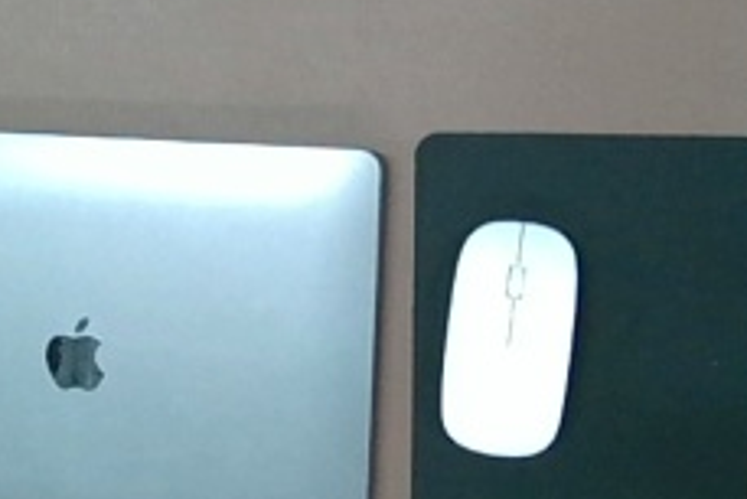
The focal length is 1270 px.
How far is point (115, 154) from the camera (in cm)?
62.0
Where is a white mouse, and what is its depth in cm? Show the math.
Position in the image: (520, 278)
Endpoints: (494, 456), (523, 223)
Size in pixels = √((523 - 494)² + (456 - 223)²) = 235 px
True size ≈ 11.3 cm
Distance = focal length × true size / size in pixels = 1270 × 11.3 / 235 = 61.1 cm
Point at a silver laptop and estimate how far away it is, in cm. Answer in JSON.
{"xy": [99, 344], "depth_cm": 63.5}
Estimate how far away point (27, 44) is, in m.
0.63
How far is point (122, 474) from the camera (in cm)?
64.3
